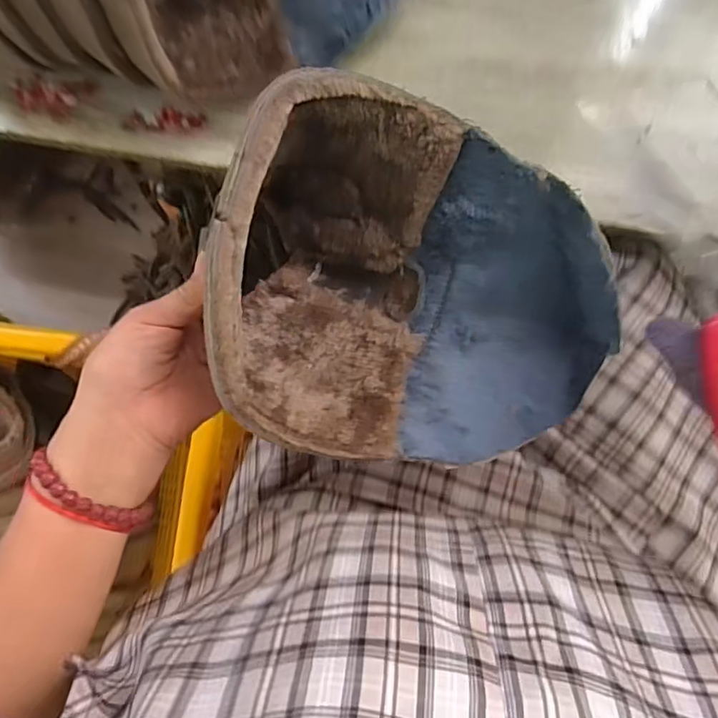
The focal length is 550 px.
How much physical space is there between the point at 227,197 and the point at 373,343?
0.10 metres

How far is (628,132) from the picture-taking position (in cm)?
38.6

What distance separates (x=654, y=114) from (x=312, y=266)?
264 mm

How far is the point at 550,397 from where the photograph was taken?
303mm

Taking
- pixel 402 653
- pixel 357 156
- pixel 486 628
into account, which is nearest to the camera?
pixel 402 653

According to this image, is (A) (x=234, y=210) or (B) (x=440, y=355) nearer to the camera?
(A) (x=234, y=210)

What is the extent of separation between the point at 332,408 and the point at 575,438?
0.22m

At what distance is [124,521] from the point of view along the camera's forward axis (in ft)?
0.96

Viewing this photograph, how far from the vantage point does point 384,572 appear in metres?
0.22

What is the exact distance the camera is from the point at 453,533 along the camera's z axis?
27.0 centimetres

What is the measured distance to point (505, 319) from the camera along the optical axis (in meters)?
0.30

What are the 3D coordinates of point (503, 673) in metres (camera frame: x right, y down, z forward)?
(0.049, 0.107, 0.187)

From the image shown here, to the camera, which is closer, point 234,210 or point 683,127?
point 234,210

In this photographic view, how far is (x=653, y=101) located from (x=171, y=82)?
33.1cm

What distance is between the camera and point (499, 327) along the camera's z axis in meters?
0.30

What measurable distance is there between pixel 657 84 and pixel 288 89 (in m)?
0.28

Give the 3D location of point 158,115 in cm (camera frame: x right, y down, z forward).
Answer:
(-15.6, -19.0, 42.8)

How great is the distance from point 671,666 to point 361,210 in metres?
0.25

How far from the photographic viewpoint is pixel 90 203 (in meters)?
1.05

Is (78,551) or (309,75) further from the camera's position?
(78,551)

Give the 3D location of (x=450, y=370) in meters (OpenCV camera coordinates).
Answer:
(0.049, 0.006, 0.292)

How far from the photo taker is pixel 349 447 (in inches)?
10.35

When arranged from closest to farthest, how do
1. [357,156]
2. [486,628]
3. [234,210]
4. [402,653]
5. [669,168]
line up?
[402,653], [486,628], [234,210], [357,156], [669,168]
